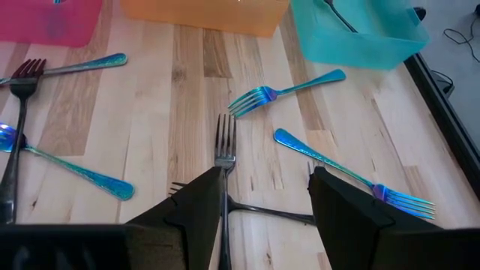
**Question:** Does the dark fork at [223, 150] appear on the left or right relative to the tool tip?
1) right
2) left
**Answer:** 2

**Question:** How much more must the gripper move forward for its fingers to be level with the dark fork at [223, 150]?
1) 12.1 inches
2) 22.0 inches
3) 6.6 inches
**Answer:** 3

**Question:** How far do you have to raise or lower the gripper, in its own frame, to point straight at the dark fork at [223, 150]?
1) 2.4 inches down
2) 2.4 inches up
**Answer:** 1

